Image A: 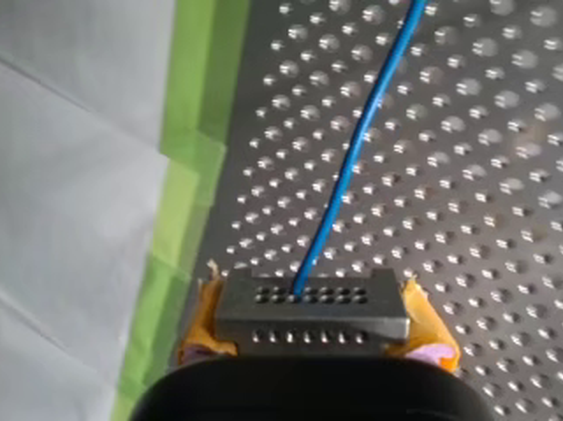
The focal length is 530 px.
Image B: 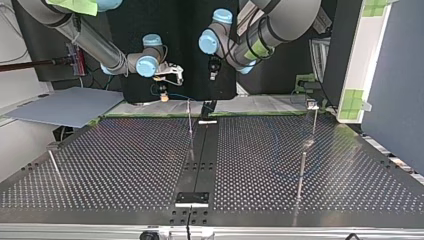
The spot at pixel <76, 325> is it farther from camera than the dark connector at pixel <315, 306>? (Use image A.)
Yes.
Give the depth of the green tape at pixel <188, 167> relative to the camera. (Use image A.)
0.365 meters.
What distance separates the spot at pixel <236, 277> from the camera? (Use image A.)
0.129 meters.
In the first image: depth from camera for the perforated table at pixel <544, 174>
0.264 meters.
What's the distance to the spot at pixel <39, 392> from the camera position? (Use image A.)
0.544 meters.
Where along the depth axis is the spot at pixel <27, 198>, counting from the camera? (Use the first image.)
0.467 meters.
